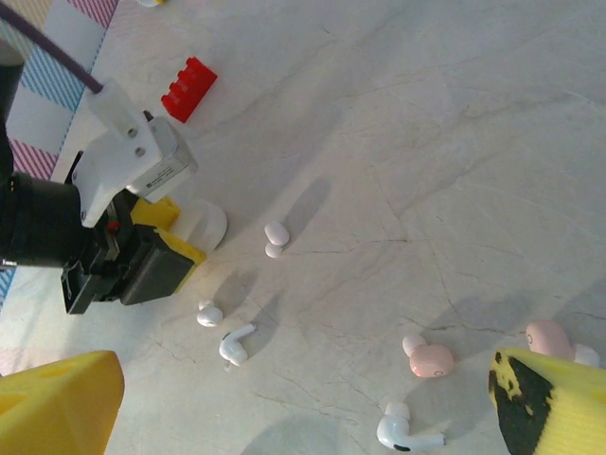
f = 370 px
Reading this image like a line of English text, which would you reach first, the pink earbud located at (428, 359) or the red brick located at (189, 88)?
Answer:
The red brick
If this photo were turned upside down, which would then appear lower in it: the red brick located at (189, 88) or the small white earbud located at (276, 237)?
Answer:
The red brick
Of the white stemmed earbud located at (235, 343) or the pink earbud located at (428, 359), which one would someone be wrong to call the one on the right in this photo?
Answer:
The white stemmed earbud
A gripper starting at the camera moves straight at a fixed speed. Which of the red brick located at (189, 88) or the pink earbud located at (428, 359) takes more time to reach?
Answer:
The red brick
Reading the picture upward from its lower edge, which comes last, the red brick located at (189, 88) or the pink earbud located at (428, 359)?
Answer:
The red brick
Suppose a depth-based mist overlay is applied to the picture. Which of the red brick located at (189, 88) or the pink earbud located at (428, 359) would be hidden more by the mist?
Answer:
The red brick
